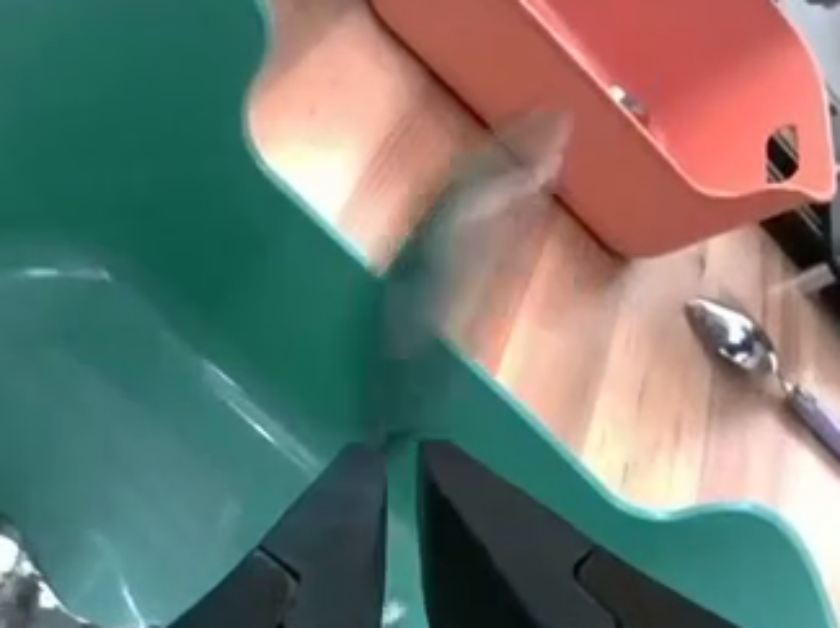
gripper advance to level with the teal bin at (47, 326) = 0.08 m
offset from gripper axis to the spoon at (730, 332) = right by 0.17 m, down by 0.07 m
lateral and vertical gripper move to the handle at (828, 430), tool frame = right by 0.23 m, down by 0.12 m
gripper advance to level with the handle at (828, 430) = 0.27 m
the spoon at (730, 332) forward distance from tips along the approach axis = 0.27 m
